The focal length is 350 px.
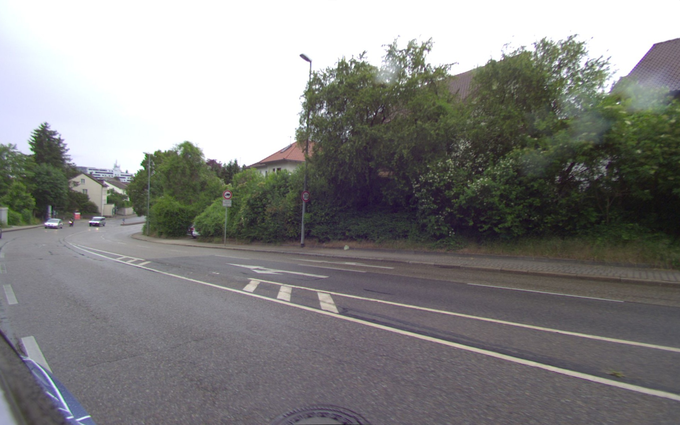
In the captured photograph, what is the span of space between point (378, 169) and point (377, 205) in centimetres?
178

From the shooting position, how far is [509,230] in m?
13.3

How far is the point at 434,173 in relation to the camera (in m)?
14.4

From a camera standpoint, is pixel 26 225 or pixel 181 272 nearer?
pixel 181 272

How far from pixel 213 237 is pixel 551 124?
23.9 m

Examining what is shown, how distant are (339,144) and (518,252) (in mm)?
8393

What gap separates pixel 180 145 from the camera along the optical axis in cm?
4046

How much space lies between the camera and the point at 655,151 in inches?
389

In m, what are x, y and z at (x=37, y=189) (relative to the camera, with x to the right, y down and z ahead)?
(-58.23, -4.21, 69.13)

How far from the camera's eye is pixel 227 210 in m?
25.0

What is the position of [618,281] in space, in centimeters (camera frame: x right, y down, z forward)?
(738, 178, 919)

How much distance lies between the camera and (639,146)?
10276 mm

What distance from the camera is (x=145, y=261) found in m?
13.9

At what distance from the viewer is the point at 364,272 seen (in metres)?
10.8

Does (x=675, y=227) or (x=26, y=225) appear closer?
(x=675, y=227)

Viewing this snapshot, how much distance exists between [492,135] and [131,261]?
14.7 metres

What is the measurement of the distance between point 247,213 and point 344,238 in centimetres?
796

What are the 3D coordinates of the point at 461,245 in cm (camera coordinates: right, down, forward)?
(513, 136, 1431)

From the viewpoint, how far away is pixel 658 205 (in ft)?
37.4

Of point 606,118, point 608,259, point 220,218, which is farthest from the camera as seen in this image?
point 220,218

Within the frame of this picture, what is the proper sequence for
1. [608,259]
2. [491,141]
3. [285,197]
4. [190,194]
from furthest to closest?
[190,194] → [285,197] → [491,141] → [608,259]

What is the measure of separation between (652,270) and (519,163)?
15.3ft

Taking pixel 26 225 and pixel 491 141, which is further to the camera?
pixel 26 225
